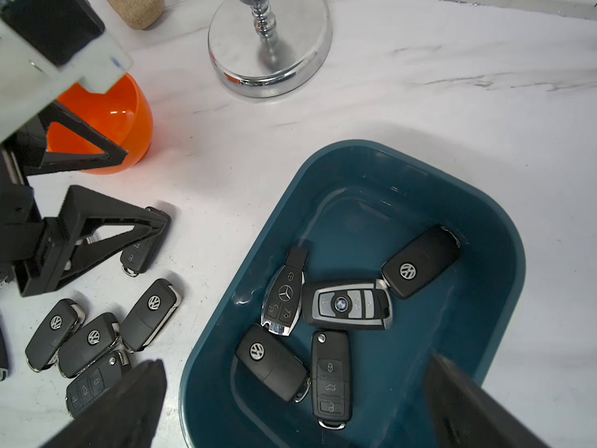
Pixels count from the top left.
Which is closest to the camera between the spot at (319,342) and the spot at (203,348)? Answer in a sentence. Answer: Out of the spot at (319,342) and the spot at (203,348), closest to the camera is the spot at (203,348).
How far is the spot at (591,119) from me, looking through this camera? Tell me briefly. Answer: The spot at (591,119) sits 10.1 inches from the camera.
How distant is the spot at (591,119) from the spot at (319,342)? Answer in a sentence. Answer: The spot at (319,342) and the spot at (591,119) sit about 12.3 inches from each other.
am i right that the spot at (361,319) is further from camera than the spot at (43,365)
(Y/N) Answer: N
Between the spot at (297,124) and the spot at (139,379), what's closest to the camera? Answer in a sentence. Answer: Between the spot at (297,124) and the spot at (139,379), the lens is nearest to the spot at (139,379).
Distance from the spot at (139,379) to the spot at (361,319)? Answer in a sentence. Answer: In the real scene, the spot at (361,319) and the spot at (139,379) are separated by 7.2 inches, point to point.
